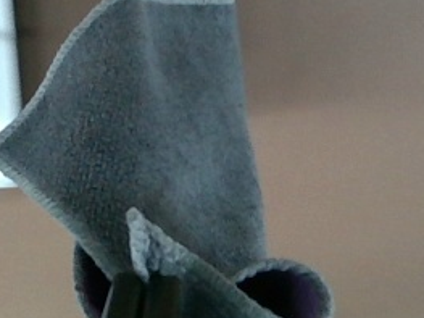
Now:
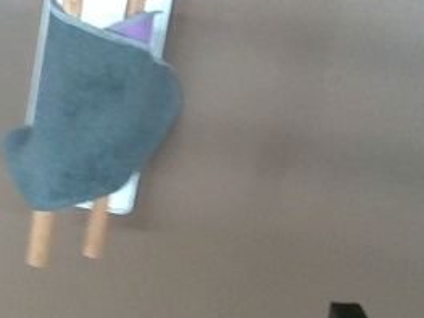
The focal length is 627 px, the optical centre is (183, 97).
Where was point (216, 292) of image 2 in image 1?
hidden
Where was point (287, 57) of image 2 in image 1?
out of view
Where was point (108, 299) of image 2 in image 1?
[25, 277]
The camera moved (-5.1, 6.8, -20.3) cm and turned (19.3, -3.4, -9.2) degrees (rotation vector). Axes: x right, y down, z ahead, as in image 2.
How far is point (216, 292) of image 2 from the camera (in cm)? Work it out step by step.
In image 1: hidden, so can't triangulate
Estimated depth ~ 61.5 cm
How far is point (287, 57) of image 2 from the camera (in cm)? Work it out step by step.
In image 1: out of view, so can't triangulate
Estimated depth ~ 56.5 cm
